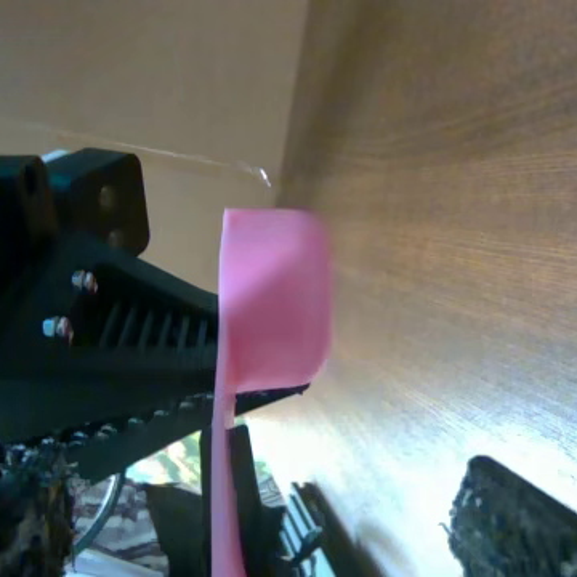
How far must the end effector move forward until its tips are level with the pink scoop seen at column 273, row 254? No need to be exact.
Looks like 4 centimeters.
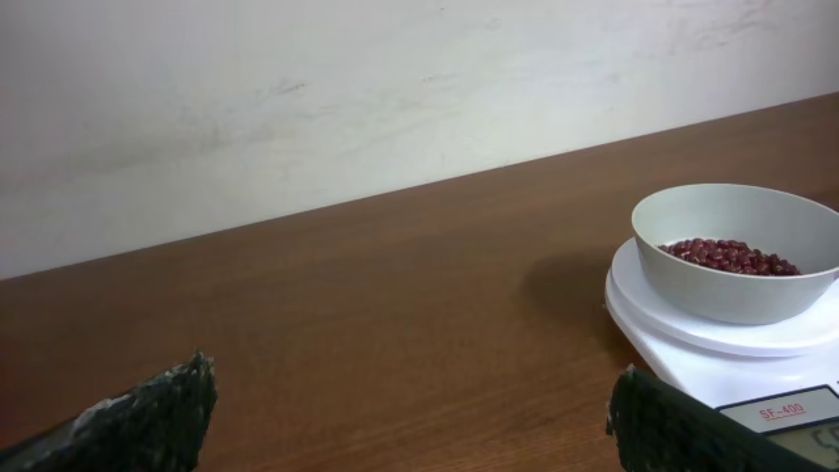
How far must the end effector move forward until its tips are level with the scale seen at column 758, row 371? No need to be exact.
Looks like 12 centimeters.
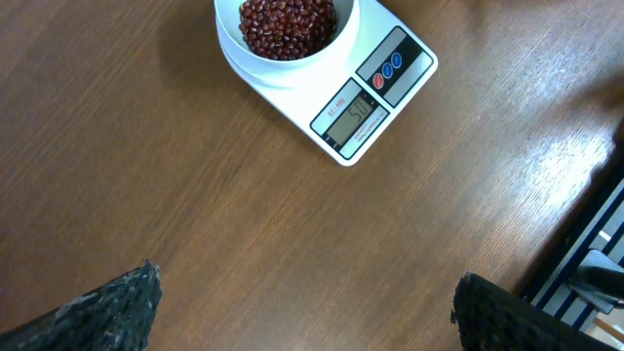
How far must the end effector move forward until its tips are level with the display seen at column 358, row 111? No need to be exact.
Looks like 25 centimeters.
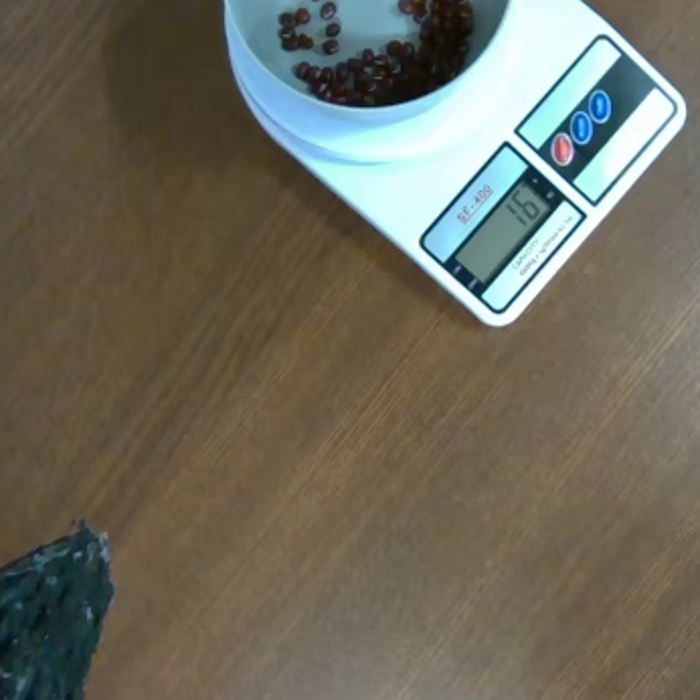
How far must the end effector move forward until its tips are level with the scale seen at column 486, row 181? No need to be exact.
Looks like 26 centimeters.
